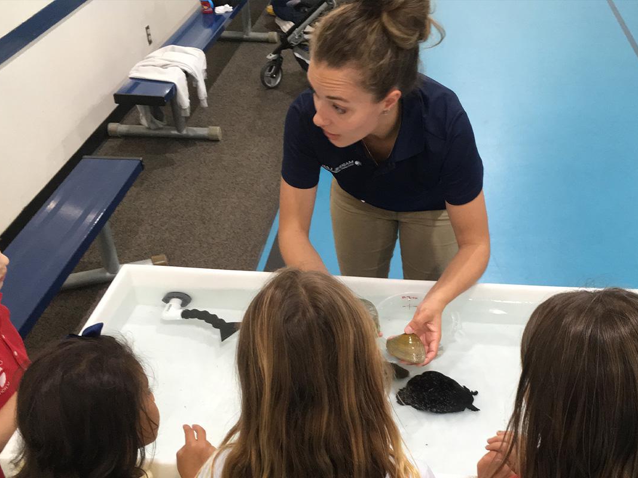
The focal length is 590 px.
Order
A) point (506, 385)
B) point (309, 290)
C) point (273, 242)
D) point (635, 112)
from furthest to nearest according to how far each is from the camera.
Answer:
point (635, 112), point (273, 242), point (506, 385), point (309, 290)

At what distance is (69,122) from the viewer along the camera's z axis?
10.4 feet

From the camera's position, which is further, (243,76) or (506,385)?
(243,76)

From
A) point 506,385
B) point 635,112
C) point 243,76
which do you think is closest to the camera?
point 506,385

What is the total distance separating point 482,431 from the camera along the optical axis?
1255 millimetres

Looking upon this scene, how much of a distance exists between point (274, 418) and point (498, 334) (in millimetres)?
777

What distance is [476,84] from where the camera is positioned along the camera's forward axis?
4026 millimetres

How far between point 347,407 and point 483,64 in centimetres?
386

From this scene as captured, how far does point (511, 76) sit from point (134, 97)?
2.52 metres

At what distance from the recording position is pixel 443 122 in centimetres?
138

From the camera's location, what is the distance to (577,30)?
15.2 ft

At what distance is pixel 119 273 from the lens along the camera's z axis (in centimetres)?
154

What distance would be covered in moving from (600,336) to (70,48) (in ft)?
10.0

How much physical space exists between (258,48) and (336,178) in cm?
342

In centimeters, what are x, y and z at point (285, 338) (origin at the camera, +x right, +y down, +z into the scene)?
(-5, 14, 85)

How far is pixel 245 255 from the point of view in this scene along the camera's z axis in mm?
2731

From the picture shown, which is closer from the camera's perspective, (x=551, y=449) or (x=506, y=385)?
(x=551, y=449)

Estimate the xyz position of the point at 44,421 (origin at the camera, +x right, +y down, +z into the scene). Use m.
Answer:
(-0.40, 0.27, 0.87)

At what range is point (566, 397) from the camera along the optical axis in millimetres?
876

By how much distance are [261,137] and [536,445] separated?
294cm

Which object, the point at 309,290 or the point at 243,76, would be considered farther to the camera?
the point at 243,76

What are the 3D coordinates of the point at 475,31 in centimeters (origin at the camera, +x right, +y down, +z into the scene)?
(124, -164, 470)

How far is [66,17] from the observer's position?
305 cm
